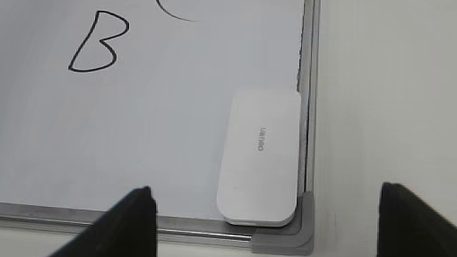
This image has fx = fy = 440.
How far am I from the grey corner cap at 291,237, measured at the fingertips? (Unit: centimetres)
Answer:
21.1 centimetres
